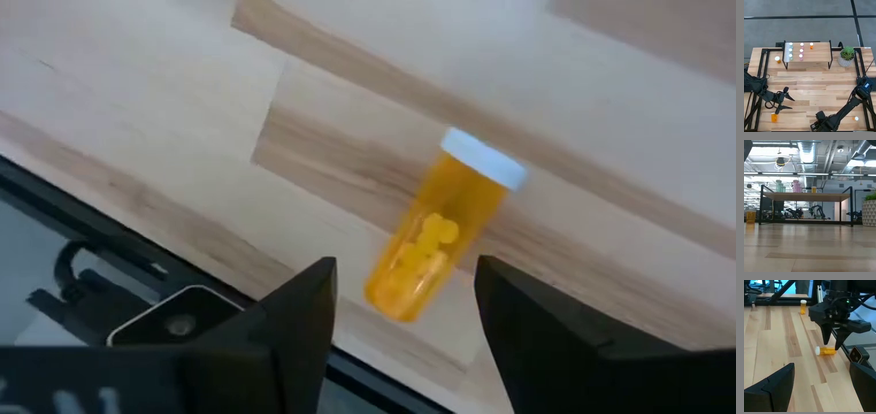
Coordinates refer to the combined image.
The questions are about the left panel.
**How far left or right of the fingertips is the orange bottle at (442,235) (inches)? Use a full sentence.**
With respect to the gripper tips, the lateral displacement of the orange bottle at (442,235) is 0.4 in right.

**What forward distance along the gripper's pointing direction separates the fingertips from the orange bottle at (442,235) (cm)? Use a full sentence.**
The remaining forward travel before the fingers are even with the orange bottle at (442,235) is 0.9 cm.

